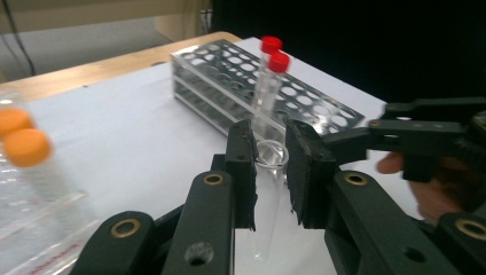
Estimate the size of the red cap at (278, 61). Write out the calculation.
True size ≈ 1.9 cm
Edge pixels: (276, 71), (282, 52)
Size in the image = sqrt((282 - 276)^2 + (71 - 52)^2) = 20 px
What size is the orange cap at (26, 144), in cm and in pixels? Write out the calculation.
True size ≈ 2.2 cm
Edge pixels: (21, 129), (33, 165)
Size in the image = sqrt((33 - 21)^2 + (165 - 129)^2) = 38 px
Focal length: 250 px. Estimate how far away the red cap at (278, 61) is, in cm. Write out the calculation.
Depth = focal length * true size / size in the image = 250 * 1.9 / 20 = 23.8 cm
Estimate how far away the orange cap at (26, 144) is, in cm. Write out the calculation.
Depth = focal length * true size / size in the image = 250 * 2.2 / 38 = 14.5 cm
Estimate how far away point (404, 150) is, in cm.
15.7
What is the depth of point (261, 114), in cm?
27.0
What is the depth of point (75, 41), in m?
1.847
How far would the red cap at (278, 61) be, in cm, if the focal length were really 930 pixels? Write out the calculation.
Depth = focal length * true size / size in the image = 930 * 1.9 / 20 = 88.3 cm
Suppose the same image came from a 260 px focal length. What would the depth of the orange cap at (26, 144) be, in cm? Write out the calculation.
Depth = focal length * true size / size in the image = 260 * 2.2 / 38 = 15.1 cm
